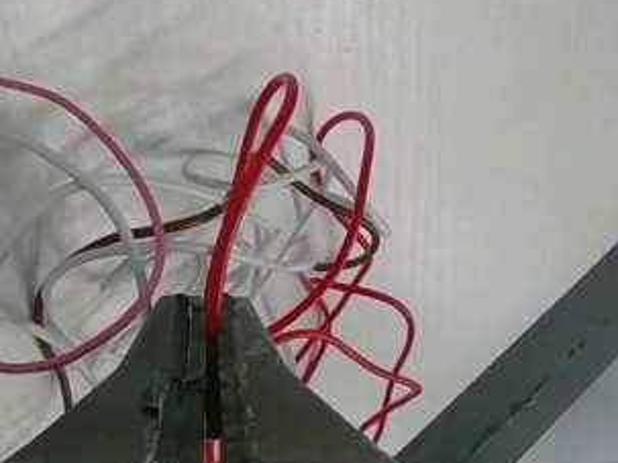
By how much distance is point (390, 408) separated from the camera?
0.32m

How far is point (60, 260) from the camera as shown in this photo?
0.17 metres

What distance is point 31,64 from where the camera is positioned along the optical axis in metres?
0.14

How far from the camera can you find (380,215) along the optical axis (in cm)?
24.6

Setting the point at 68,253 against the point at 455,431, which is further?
the point at 455,431

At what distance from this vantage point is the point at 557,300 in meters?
0.40

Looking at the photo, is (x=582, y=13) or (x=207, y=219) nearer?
(x=207, y=219)

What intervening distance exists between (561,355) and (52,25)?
37.0cm

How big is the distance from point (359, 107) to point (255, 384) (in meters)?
0.12

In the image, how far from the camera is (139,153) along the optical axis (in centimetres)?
16.7

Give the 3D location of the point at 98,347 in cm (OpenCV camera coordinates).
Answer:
(-4.5, 2.5, 18.5)

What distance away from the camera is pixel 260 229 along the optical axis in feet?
0.67

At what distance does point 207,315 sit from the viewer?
13.1 centimetres

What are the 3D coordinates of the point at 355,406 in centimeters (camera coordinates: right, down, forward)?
(1.5, 5.8, 30.0)

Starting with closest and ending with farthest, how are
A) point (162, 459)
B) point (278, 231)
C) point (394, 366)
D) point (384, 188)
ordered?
point (162, 459)
point (278, 231)
point (384, 188)
point (394, 366)

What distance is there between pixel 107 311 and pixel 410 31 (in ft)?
0.32

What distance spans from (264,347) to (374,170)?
4.81 inches
